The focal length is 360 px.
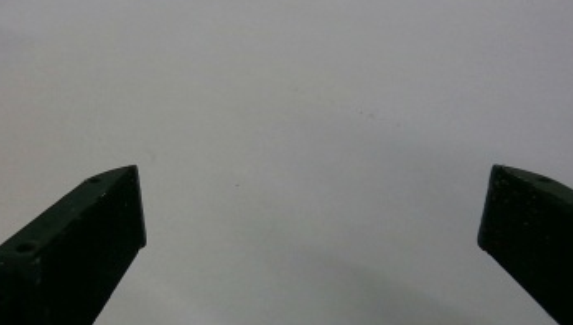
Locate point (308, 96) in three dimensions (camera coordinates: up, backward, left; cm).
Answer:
(3.8, -20.5, -1.3)

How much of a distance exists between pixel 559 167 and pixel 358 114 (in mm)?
93

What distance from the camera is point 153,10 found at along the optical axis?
0.942 ft

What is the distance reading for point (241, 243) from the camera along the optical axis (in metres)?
0.15

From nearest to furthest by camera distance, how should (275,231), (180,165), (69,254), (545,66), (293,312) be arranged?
1. (69,254)
2. (293,312)
3. (275,231)
4. (180,165)
5. (545,66)

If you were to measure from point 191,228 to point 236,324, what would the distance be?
0.05m

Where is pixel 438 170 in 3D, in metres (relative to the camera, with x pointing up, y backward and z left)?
(-0.004, -0.165, -0.070)

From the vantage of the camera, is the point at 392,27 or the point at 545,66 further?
the point at 392,27

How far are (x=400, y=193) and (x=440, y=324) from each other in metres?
0.05

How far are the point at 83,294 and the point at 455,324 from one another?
0.12 meters

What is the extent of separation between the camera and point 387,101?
0.646ft

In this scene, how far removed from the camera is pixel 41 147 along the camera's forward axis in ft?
0.65

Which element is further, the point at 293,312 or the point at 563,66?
the point at 563,66

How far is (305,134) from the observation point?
0.613 ft

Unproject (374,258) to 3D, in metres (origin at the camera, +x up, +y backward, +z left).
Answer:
(-0.038, -0.143, -0.035)

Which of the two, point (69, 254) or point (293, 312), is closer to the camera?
point (69, 254)

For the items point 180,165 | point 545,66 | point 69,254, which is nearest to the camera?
point 69,254

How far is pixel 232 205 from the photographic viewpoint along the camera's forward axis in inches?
6.47

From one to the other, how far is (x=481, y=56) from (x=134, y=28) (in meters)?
0.25

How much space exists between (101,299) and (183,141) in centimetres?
12.5

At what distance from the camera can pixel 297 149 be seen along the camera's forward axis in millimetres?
181

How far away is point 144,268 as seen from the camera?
0.488 ft

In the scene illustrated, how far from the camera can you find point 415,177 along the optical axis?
16.5 cm
